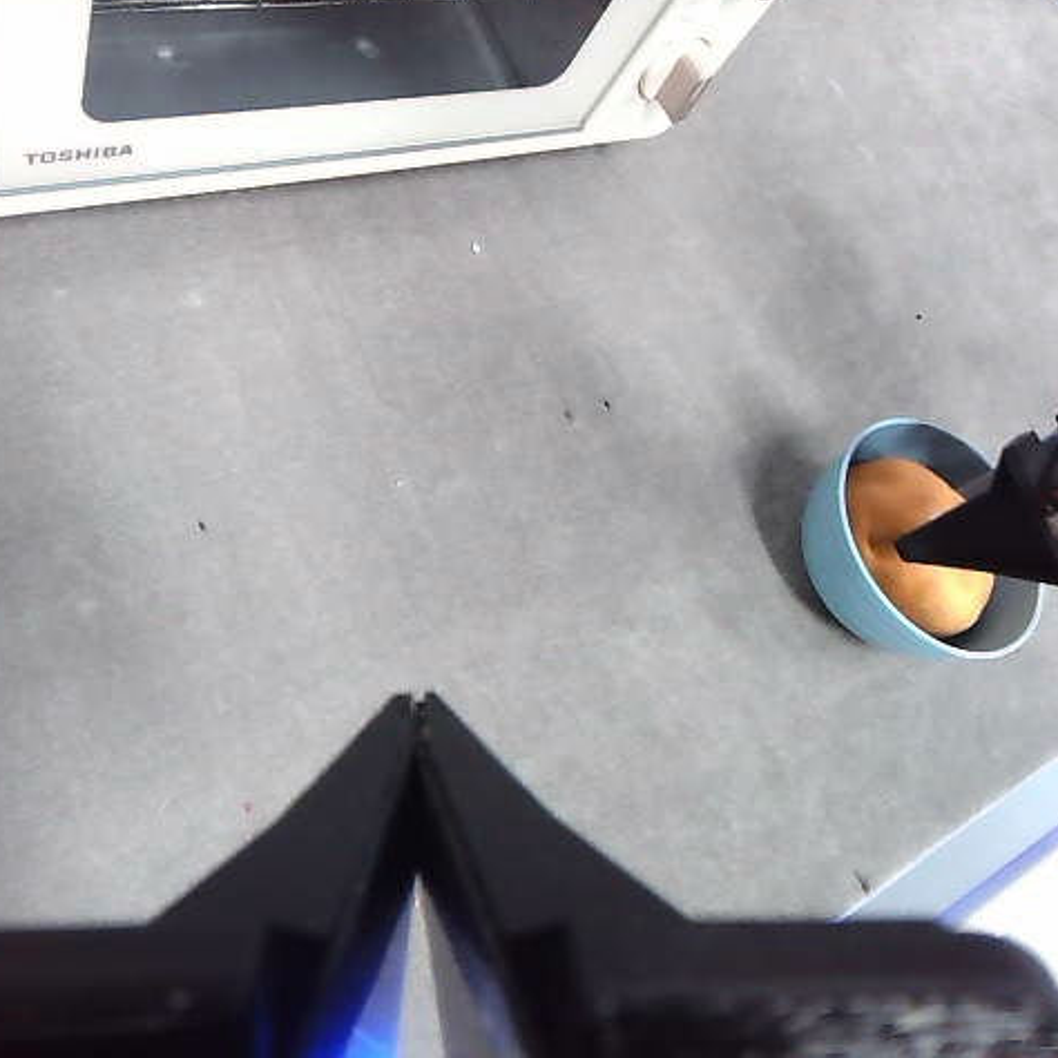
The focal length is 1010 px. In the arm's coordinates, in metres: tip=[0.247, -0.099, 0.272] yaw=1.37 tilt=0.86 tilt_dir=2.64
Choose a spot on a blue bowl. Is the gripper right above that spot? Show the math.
Blue bowl: pixel (851, 594)
Where the gripper would land: (168, 933)
Gap right in the image ≈ 0.291 m
Gap up in the image ≈ 0.148 m
Image right, in the arm's axes = (cos(yaw), sin(yaw)) = (cos(1.37), sin(1.37)) = (0.199, 0.980)
Image up, in the arm's axes = (-sin(yaw), cos(yaw)) = (-0.980, 0.199)
Move = gap right * image right + gap up * image up = 0.291 * (0.199, 0.980) + 0.148 * (-0.980, 0.199) = (-0.087, 0.315) m
New position = tip + move = (0.247, -0.099) + (-0.087, 0.315) = (0.160, 0.216) m
Length of the move = sqrt((-0.087)^2 + 0.315^2) = 0.327 m
Lined up (within 0.02 m)? 0.327 >= 0.02, so no
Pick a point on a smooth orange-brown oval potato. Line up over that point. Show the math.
Smooth orange-brown oval potato: pixel (896, 494)
Where the gripper would land: (168, 933)
Gap right in the image ≈ 0.312 m
Gap up in the image ≈ 0.194 m
Image right, in the arm's axes = (cos(yaw), sin(yaw)) = (cos(1.37), sin(1.37)) = (0.199, 0.980)
Image up, in the arm's axes = (-sin(yaw), cos(yaw)) = (-0.980, 0.199)
Move = gap right * image right + gap up * image up = 0.312 * (0.199, 0.980) + 0.194 * (-0.980, 0.199) = (-0.128, 0.344) m
New position = tip + move = (0.247, -0.099) + (-0.128, 0.344) = (0.119, 0.245) m
Length of the move = sqrt((-0.128)^2 + 0.344^2) = 0.367 m
Lined up to begin with (within 0.02 m)? 0.367 >= 0.02, so no
